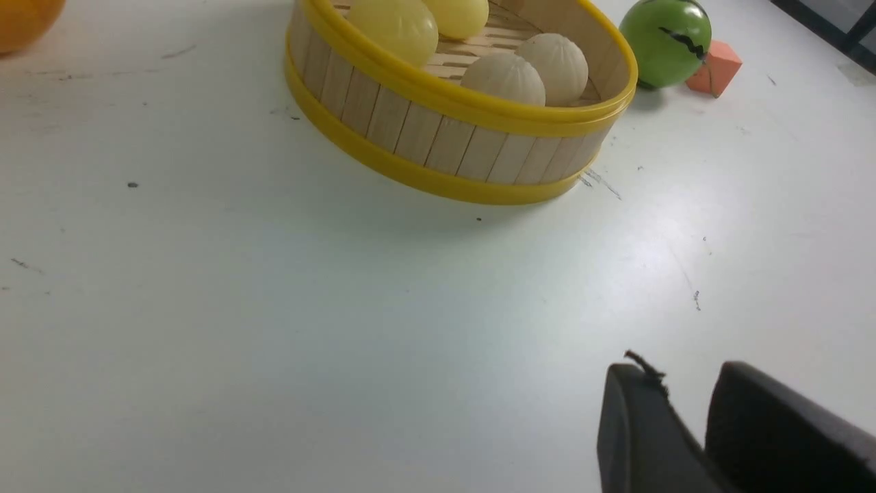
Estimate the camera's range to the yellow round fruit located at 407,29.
Roughly 35.8 cm from the viewpoint.
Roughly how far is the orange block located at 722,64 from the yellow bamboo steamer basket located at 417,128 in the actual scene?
Close to 35.4 cm.
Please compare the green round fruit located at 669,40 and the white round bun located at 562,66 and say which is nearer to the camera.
The white round bun, I think.
